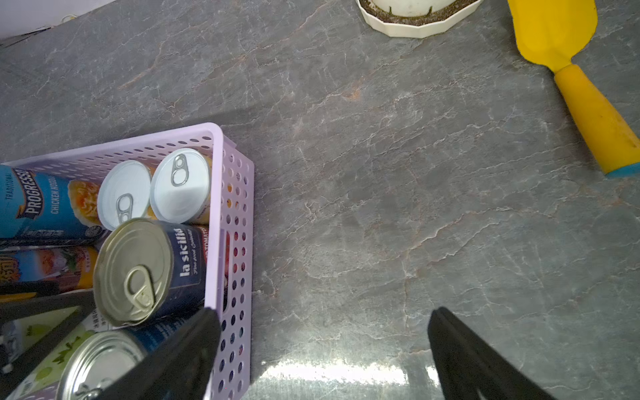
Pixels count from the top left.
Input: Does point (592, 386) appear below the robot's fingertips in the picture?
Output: Yes.
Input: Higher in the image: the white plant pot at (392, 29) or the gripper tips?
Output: The white plant pot at (392, 29).
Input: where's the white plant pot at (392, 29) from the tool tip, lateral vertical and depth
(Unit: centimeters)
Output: Right: 8.1 cm; up: 13.2 cm; forward: 25.5 cm.
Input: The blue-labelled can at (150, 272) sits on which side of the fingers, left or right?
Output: Left.
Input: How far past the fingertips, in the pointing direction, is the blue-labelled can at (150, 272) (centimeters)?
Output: 6.1 cm.
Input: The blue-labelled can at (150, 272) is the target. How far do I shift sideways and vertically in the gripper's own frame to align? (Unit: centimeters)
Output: Left: 12.8 cm; down: 3.4 cm.
